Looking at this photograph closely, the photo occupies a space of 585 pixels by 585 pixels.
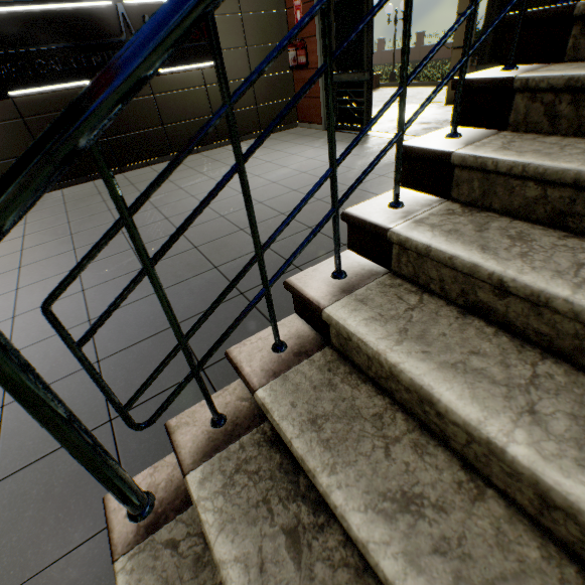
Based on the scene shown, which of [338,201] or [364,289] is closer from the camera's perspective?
[338,201]

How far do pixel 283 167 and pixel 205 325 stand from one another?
138 inches

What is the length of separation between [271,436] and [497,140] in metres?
1.27

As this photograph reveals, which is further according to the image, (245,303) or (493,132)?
(245,303)

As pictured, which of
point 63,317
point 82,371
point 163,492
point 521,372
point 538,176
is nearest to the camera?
point 521,372

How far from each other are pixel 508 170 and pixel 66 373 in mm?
2388

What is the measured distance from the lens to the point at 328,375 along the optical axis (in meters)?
1.05

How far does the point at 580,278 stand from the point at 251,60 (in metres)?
7.30

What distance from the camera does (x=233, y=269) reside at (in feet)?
8.77

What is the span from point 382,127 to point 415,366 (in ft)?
21.5

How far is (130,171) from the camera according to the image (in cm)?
593

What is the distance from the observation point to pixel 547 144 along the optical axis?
1.00 metres

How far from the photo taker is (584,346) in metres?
0.73

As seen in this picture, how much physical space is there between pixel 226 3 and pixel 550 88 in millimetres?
6747

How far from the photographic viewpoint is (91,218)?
410cm

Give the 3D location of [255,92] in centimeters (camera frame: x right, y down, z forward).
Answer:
(-77, -415, 657)

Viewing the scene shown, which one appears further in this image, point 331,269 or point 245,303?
point 245,303

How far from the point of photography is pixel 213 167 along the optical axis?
5409 millimetres

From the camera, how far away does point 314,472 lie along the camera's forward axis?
32.2 inches

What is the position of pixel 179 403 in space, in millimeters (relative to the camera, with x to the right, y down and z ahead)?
(-581, 569, 1674)

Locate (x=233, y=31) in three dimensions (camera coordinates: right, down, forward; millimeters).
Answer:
(-1104, -4848, 5866)

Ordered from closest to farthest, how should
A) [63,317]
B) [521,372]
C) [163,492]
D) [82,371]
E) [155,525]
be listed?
1. [521,372]
2. [155,525]
3. [163,492]
4. [82,371]
5. [63,317]

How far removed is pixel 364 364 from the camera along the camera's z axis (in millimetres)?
1011
